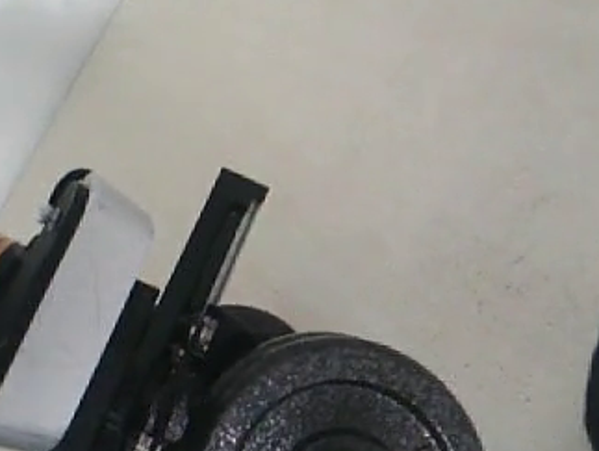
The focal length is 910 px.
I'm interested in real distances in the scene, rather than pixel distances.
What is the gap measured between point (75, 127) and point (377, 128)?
16.82 inches

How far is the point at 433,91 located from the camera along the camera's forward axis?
49.6 cm

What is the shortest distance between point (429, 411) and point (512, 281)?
0.506ft

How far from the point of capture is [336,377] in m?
0.257

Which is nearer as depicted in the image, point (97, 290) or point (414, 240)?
point (97, 290)

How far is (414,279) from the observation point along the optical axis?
1.476ft

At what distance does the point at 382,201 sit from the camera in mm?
490

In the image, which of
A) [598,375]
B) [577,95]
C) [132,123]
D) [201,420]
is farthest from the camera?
[132,123]

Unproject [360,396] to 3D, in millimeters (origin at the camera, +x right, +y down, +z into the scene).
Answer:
(16, 46, 260)

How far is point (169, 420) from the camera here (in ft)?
0.875

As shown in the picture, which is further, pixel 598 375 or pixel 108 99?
pixel 108 99

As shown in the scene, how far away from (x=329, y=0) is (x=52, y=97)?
36.6cm

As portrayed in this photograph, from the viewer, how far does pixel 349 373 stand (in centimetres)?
25.9

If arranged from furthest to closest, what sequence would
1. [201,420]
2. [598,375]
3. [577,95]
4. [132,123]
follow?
[132,123], [577,95], [201,420], [598,375]

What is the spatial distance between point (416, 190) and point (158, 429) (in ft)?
0.796

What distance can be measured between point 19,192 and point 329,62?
1.404 feet

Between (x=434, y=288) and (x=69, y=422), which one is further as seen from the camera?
(x=434, y=288)

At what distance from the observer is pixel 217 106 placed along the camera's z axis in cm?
66.3

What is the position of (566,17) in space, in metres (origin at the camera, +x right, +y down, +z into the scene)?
(0.127, -0.100, 0.447)

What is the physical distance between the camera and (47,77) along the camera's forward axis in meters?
0.856

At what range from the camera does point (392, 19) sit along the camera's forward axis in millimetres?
551

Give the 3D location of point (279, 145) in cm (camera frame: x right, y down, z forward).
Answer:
(-1.3, -5.1, 58.4)

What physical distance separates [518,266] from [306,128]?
199 mm
